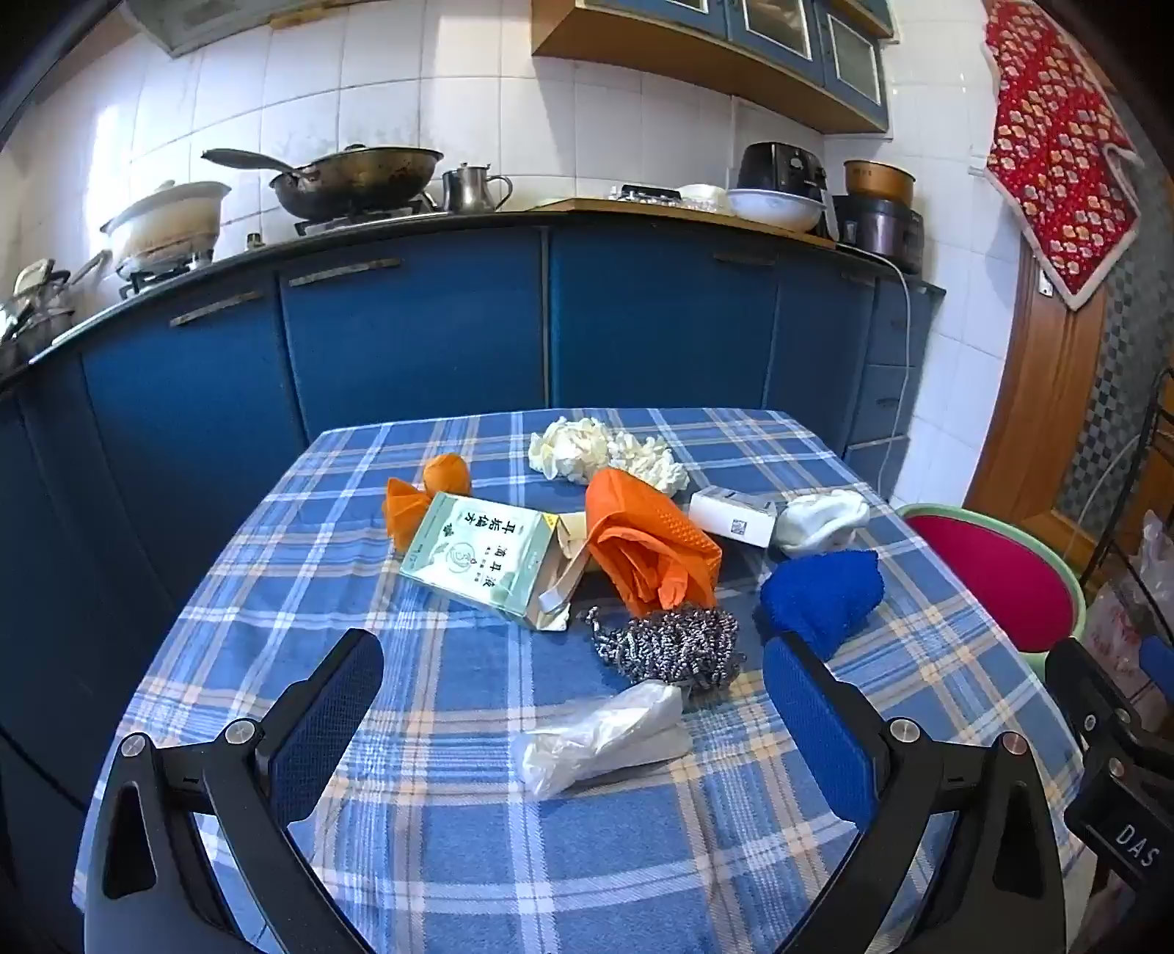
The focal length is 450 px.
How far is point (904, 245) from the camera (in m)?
0.851
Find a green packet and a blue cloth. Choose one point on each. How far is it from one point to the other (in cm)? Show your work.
Green packet: at (511, 561), depth: about 23.2 cm
Blue cloth: at (821, 597), depth: about 21.1 cm
Gap across the image: about 16.4 cm
Depth gap = 23.2 - 21.1 = 2.1 cm
Straight-line distance = sqrt(gap across the image^2 + depth gap^2) = sqrt(16.4^2 + 2.1^2) = 16.5 cm
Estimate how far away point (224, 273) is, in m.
0.411
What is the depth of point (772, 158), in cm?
81.5
